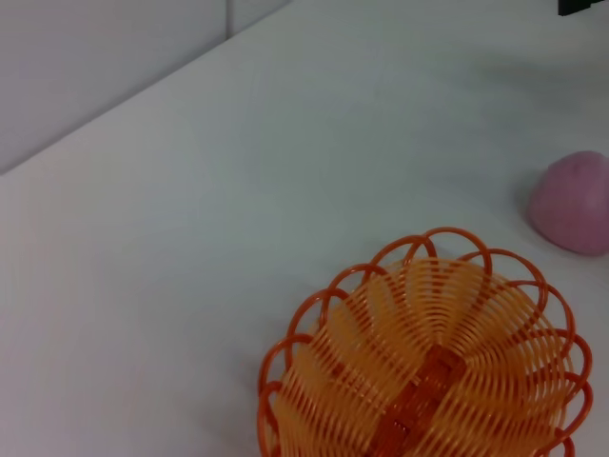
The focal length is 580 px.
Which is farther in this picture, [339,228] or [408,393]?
[339,228]

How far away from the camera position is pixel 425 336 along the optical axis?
11.93 inches

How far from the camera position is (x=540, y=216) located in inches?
14.50

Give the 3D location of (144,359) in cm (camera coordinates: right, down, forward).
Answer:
(-7.8, 6.4, 29.3)

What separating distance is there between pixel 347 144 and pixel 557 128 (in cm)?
17.4

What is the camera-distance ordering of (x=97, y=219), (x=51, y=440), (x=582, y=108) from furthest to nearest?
(x=582, y=108)
(x=97, y=219)
(x=51, y=440)

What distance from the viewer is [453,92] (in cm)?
49.1

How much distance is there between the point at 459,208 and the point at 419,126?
92mm

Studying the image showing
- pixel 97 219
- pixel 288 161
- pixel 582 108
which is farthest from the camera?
pixel 582 108

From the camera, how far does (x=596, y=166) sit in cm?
35.1

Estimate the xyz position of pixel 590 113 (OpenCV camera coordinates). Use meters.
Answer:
(0.242, -0.098, 0.486)

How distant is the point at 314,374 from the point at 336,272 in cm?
8.7

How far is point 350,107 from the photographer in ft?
1.524

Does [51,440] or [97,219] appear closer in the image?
[51,440]

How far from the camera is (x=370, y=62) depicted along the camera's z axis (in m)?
0.515

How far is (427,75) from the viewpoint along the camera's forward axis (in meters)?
0.507

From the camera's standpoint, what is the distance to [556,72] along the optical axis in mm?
528

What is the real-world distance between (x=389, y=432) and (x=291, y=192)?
0.575ft

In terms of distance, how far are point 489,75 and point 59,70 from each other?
13.84 inches

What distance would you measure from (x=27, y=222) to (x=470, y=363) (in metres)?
0.266

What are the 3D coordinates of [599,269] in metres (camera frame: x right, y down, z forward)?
(0.186, 0.024, 0.362)

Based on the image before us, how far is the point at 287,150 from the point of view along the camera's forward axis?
419mm

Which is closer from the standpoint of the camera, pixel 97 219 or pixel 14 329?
pixel 14 329
